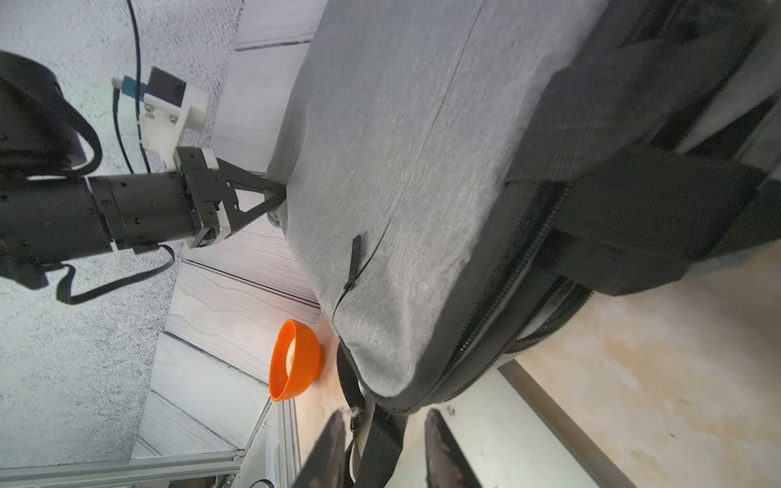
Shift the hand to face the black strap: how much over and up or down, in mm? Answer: 5 mm left and 149 mm down should do it.
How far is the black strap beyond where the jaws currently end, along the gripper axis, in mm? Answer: Around 77 mm forward.
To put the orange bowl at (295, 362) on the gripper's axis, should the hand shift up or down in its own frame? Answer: To aim directly at the orange bowl at (295, 362), the end effector must shift, in its own frame, down.
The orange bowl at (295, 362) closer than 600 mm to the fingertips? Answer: yes
